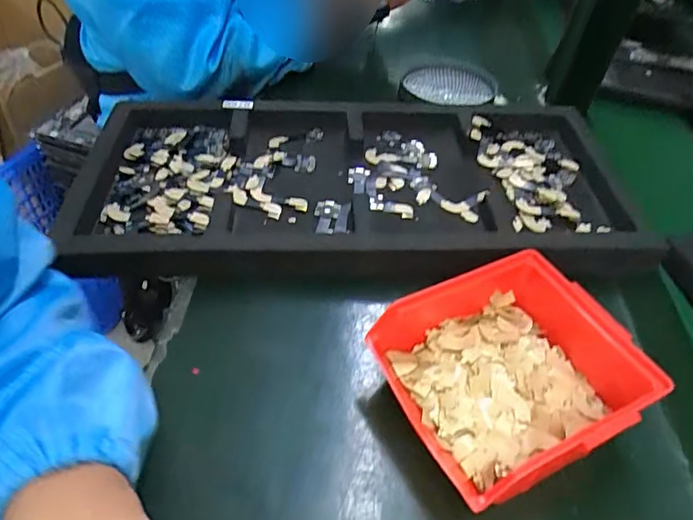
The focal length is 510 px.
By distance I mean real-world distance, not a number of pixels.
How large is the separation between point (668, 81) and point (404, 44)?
13.98 inches

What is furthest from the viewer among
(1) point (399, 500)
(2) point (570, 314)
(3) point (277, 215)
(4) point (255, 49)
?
(4) point (255, 49)

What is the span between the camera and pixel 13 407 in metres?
0.233

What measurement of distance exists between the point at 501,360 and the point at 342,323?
4.60 inches

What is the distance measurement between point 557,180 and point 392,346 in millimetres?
251

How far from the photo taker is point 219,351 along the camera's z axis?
1.210ft

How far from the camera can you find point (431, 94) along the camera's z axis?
0.624 meters

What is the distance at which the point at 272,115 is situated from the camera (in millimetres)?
537

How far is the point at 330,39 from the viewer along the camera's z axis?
0.814m

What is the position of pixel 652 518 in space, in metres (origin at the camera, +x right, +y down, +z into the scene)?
(0.174, 0.148, 0.292)

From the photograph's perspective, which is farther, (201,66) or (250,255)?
(201,66)

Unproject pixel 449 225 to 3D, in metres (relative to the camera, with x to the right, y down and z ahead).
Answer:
(0.088, -0.030, 0.438)

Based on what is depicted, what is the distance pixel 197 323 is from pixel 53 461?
0.538 feet

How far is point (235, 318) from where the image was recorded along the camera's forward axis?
38.5 cm

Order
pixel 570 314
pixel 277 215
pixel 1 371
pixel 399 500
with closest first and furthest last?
1. pixel 1 371
2. pixel 399 500
3. pixel 570 314
4. pixel 277 215

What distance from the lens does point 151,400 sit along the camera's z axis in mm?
291

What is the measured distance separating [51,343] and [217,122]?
32.6 cm

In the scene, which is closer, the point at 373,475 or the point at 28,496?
the point at 28,496

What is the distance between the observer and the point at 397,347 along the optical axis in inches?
13.23

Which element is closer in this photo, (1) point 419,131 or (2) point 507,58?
(1) point 419,131

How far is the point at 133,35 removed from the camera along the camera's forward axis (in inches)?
20.61

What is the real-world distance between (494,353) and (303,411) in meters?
0.130

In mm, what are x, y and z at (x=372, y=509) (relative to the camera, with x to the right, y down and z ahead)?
(15, 143, 293)
